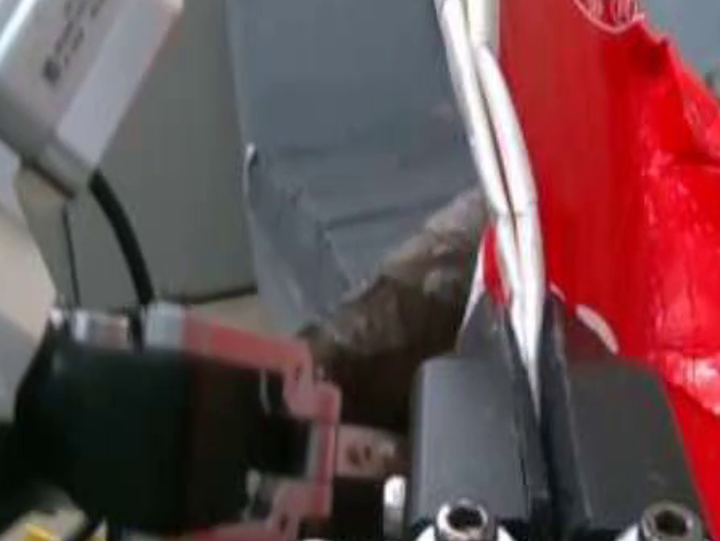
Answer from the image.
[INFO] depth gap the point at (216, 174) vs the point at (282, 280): 613 mm
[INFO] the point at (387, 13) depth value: 1619 mm
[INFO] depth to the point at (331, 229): 877 mm
